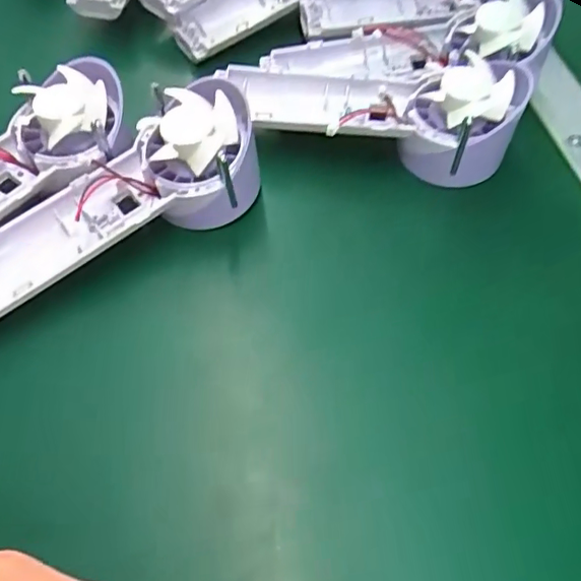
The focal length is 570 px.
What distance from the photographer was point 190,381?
1.302ft

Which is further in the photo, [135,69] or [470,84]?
[135,69]

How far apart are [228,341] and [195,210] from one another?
12.4 centimetres

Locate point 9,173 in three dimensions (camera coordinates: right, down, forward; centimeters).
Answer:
(-14.7, -6.1, 29.8)

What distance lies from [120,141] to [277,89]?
0.104 meters

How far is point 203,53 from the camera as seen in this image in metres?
0.380

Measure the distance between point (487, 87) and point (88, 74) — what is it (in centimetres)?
21.1

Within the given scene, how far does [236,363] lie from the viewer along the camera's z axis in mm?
402

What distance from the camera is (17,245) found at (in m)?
0.278

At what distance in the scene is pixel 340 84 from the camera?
0.339 m

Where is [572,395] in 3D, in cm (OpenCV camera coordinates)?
(22.9, 8.5, 46.3)

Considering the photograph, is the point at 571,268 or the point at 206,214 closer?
the point at 206,214

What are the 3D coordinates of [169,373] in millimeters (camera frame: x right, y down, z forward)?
(-82, 56, 387)

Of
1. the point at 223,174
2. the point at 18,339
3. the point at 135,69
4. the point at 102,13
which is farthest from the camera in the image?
the point at 135,69

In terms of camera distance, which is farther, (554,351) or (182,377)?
(554,351)

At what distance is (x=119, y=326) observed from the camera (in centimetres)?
34.6

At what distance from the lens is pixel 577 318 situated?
17.03 inches

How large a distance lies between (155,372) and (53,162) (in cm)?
15.4

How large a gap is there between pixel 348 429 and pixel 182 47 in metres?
0.317

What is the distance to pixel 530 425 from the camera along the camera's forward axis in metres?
0.472

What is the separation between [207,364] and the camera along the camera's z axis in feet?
1.289

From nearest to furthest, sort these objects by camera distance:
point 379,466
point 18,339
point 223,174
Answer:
point 223,174
point 18,339
point 379,466

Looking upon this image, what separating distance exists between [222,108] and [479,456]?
361 millimetres
